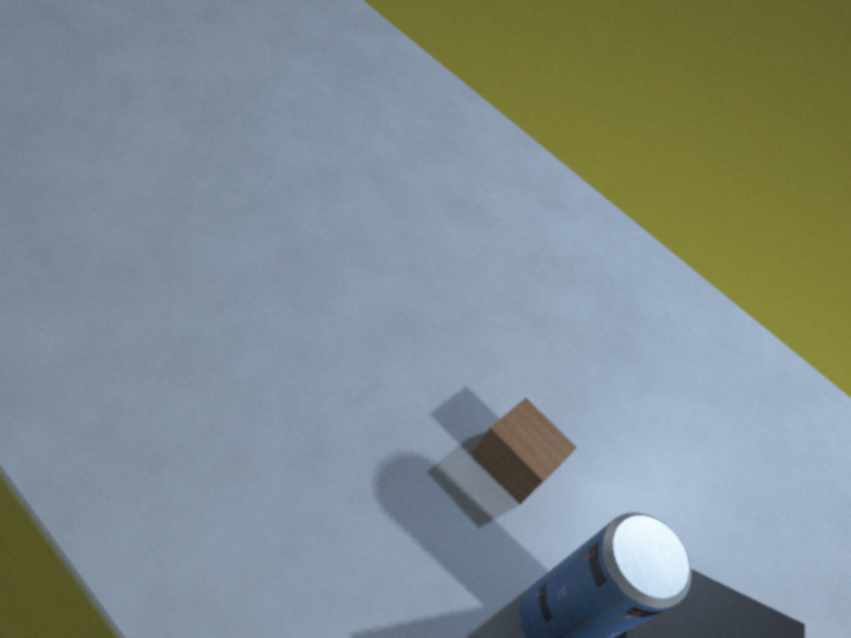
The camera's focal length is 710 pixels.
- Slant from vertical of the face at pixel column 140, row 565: 90°
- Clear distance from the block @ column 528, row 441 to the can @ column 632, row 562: 0.058m
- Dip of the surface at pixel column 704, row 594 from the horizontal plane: 0°
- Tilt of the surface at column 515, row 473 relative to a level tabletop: 90°
